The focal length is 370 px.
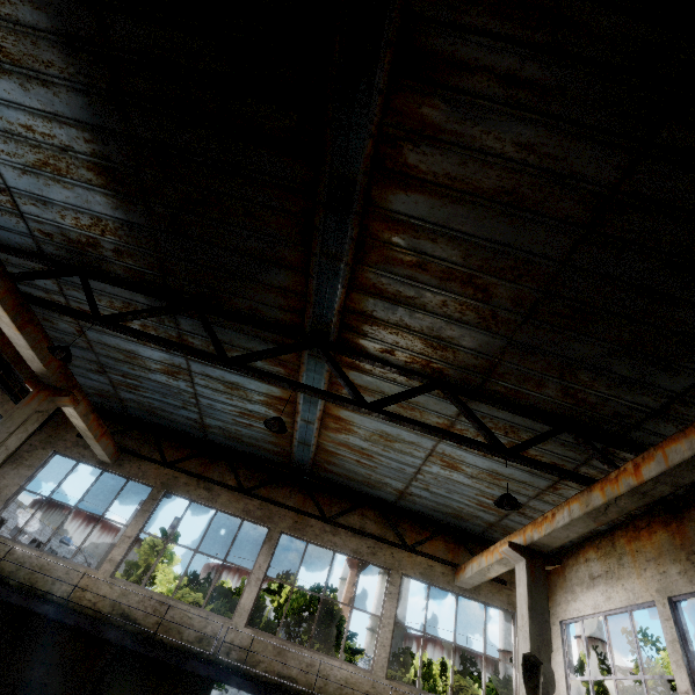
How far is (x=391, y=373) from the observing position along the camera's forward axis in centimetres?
847

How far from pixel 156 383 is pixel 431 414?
8.46 metres

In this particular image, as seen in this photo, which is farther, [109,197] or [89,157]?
[109,197]

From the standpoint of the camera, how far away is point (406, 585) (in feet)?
136

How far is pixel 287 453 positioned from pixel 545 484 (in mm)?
7961

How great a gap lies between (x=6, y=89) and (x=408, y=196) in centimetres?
676

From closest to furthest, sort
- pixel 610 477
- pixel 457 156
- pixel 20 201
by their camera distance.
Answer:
1. pixel 457 156
2. pixel 610 477
3. pixel 20 201

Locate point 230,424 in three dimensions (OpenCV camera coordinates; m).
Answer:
(-3.86, 2.54, 12.39)

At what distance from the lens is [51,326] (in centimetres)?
1089

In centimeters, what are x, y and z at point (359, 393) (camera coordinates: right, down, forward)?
(25, 94, 753)

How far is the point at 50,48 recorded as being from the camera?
217 inches

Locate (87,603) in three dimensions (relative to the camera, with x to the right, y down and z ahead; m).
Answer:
(-7.04, 6.96, 10.22)

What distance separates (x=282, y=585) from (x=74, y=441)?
1833cm

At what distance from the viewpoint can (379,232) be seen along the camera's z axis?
617 cm

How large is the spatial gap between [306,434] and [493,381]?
20.2ft

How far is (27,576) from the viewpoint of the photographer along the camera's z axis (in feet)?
34.2

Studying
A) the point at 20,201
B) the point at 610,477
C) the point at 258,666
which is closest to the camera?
the point at 610,477

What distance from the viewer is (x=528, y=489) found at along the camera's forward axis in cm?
1006

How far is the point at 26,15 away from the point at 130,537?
12.2m

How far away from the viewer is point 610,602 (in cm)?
936

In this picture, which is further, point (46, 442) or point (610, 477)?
point (46, 442)

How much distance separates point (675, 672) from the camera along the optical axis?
731cm

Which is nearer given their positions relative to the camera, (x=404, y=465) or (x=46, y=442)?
(x=404, y=465)
